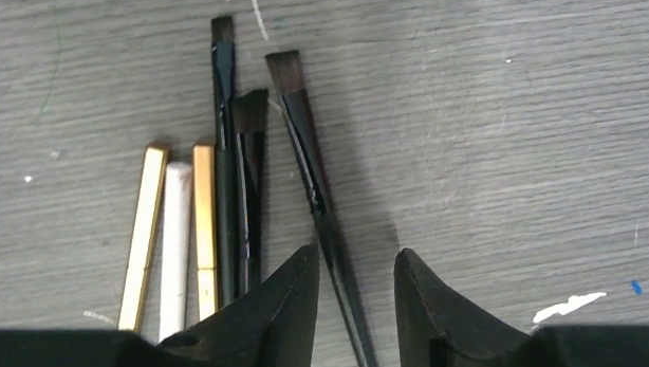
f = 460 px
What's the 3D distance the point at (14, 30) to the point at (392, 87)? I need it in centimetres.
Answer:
From the point at (14, 30) to the point at (392, 87) it is 10.5 cm.
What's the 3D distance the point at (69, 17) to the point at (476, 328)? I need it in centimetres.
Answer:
From the point at (69, 17) to the point at (476, 328) it is 13.0 cm.
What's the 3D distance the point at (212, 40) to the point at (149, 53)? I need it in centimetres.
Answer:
From the point at (212, 40) to the point at (149, 53) it is 1.8 cm.
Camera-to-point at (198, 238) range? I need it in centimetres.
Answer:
In camera coordinates, the point at (198, 238) has a depth of 14.8 cm.
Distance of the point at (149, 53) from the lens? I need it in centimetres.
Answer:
The z-distance from the camera to the point at (149, 53) is 13.4 cm.
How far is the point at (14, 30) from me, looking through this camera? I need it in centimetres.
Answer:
From the lens, the point at (14, 30) is about 13.1 cm away.
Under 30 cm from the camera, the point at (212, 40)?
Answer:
Yep
